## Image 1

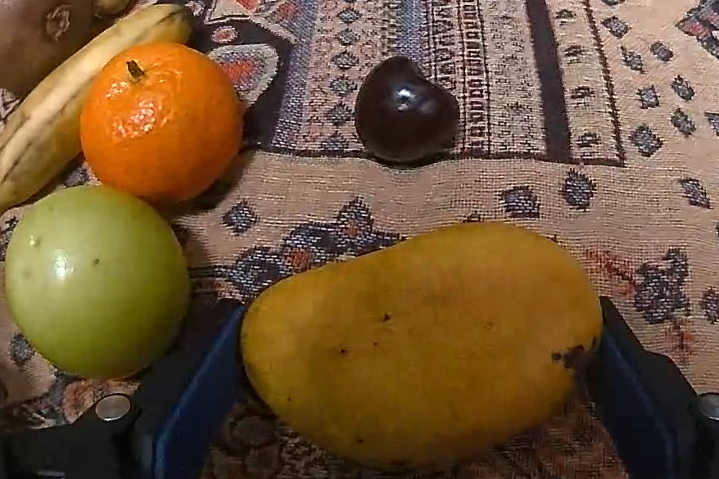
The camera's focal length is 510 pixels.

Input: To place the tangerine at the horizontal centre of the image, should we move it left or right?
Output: right
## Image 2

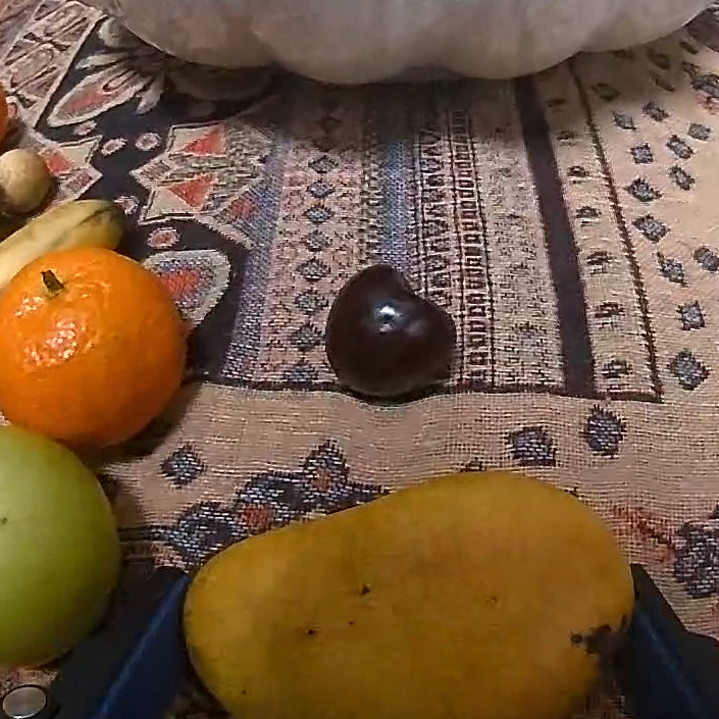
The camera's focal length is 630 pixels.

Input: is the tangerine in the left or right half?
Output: left
